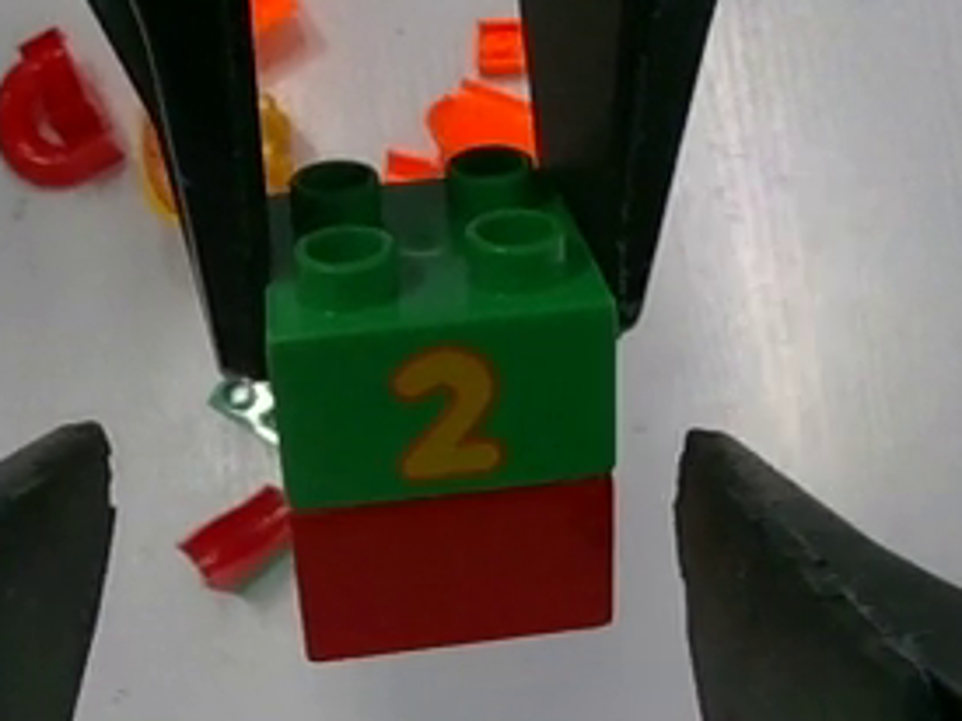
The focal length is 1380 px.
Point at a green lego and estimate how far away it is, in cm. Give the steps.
Location: (446, 316)
Edges: (271, 340), (612, 309)
Span in the image = √((612 − 271)² + (340 − 309)²) = 342 px
Actual span ≈ 3.1 cm
Depth = focal length × actual span / span in the image = 1380 × 3.1 / 342 = 12.5 cm
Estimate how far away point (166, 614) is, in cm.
42.6
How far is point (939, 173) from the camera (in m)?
0.42
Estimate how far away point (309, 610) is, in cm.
13.6
